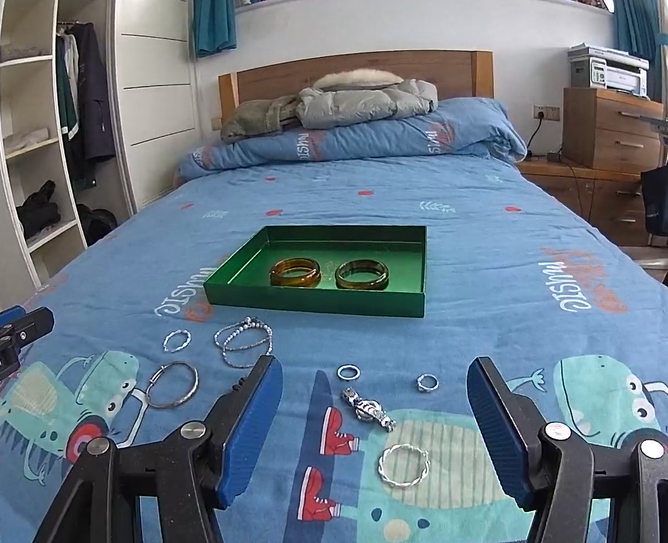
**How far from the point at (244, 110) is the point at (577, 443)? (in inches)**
67.6

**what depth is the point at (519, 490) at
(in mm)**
59

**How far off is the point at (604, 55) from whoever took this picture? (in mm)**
1113

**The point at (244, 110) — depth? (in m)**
1.493

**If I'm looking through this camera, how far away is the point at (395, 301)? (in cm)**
40.4

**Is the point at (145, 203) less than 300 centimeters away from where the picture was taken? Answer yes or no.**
yes

